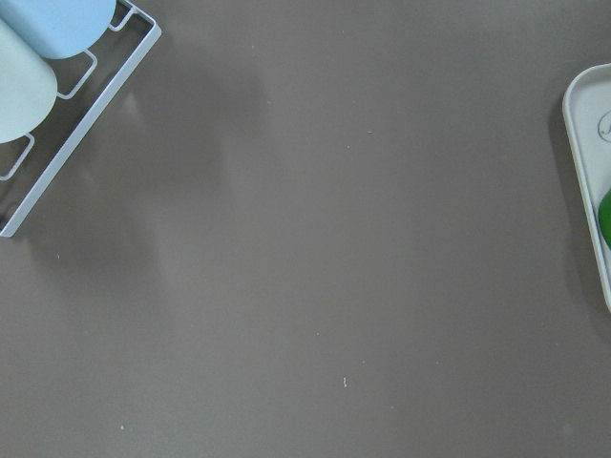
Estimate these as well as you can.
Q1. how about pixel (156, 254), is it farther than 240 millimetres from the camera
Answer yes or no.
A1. Yes.

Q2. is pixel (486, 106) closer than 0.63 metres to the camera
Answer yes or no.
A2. Yes.

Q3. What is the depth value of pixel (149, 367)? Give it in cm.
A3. 36.4 centimetres.

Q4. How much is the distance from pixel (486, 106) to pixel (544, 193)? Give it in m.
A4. 0.086 metres.

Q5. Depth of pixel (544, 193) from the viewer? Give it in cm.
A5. 36.3 centimetres.

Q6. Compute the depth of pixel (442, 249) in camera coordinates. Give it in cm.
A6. 36.2 centimetres.

